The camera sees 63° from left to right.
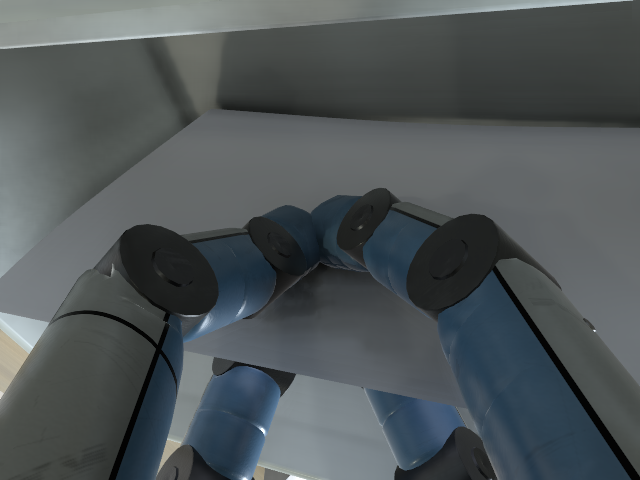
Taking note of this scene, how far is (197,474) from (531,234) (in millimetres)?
97

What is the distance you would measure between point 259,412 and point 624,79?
15.4 cm

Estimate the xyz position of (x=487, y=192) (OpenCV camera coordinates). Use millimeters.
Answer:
(50, -14, 156)

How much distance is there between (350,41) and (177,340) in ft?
0.50

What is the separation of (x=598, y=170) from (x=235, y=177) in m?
0.12

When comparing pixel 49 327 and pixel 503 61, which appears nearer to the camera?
pixel 49 327

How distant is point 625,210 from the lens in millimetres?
137

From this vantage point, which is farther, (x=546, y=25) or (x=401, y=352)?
(x=546, y=25)

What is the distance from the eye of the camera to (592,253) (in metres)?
0.12

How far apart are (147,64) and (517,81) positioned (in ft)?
0.49

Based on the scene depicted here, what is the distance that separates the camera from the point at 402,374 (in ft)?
0.34

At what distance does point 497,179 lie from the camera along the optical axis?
0.531 ft

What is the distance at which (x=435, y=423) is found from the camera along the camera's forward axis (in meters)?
0.11

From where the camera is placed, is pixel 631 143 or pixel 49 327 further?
pixel 631 143

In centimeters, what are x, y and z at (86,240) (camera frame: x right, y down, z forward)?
(-7.0, 0.0, 15.8)

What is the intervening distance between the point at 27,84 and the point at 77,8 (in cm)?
13.0

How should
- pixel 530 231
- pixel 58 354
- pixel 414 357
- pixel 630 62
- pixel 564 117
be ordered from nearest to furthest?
pixel 58 354 → pixel 414 357 → pixel 530 231 → pixel 630 62 → pixel 564 117

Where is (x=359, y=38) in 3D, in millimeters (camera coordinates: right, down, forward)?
(14, -73, 191)

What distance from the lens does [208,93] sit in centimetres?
23.4

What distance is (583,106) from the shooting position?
0.597 ft

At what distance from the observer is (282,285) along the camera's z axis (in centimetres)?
10.8

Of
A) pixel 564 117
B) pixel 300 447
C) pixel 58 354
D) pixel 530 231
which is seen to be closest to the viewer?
pixel 58 354

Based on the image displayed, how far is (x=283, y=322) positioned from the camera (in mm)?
119
